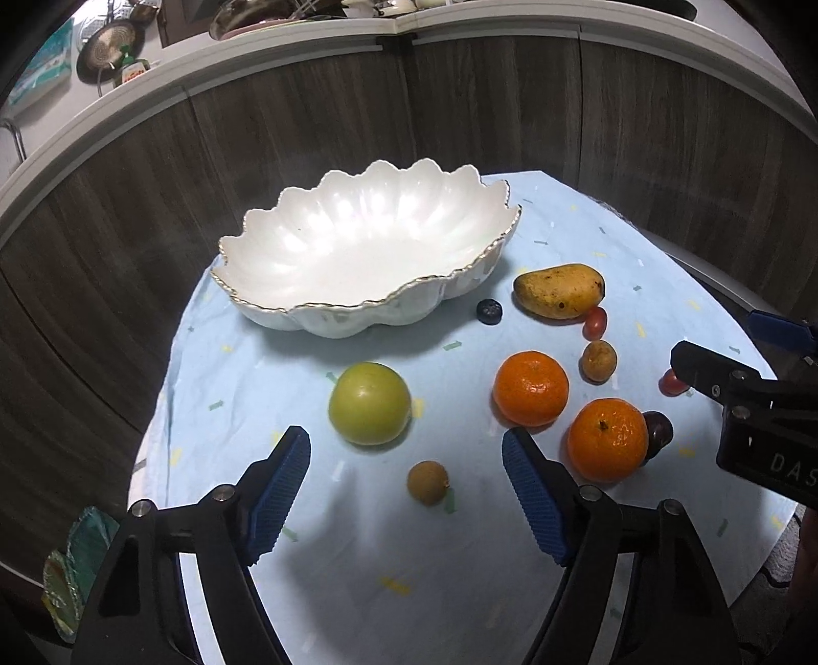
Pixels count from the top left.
Which item needs only a narrow doorway for the arm to carry it through, the green apple at <370, 402> or the small brown fruit at <427, 481>? Answer: the small brown fruit
Which wording, farther from or closer to, turns 'the blueberry at <490, 310> is ___ the lens than the green apple at <370, 402>' into a correct statement? Answer: farther from
